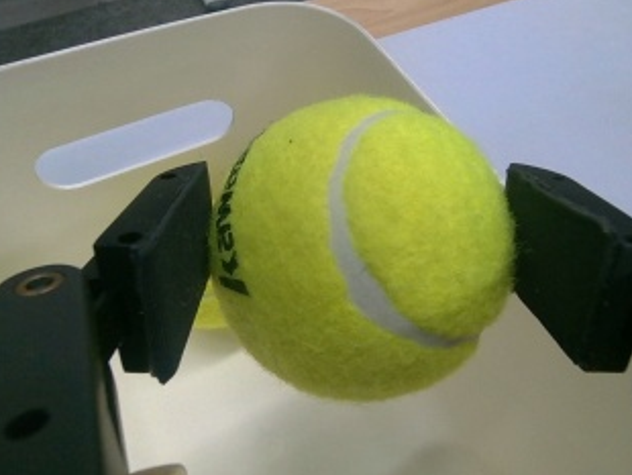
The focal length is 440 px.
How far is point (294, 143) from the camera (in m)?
0.091
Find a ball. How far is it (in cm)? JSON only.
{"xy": [365, 241], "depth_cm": 8.3}
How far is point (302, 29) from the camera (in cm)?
17.3
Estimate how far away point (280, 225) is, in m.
0.087
